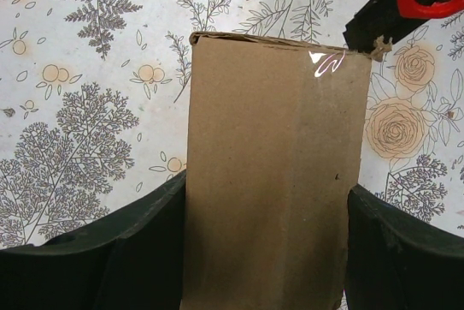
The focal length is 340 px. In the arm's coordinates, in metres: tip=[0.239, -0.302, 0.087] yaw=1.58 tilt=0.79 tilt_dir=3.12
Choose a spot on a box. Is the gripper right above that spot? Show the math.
Box: pixel (278, 105)
Spot straight below the gripper: (263, 177)
Error right in the picture ≈ 0.004 m
Error up in the picture ≈ 0.031 m
Picture right, in the arm's axes = (cos(yaw), sin(yaw)) = (cos(1.58), sin(1.58)) = (-0.009, 1.000)
Picture up, in the arm's axes = (-sin(yaw), cos(yaw)) = (-1.000, -0.009)
Move = error right × picture right + error up × picture up = 0.004 × (-0.009, 1.000) + 0.031 × (-1.000, -0.009) = (-0.031, 0.004) m
Goal = tip + move = (0.239, -0.302) + (-0.031, 0.004) = (0.208, -0.298) m
Distance to move = √((-0.031)² + 0.004²) = 0.031 m
Lined up (within 0.02 m)? 0.031 ≥ 0.02, so no
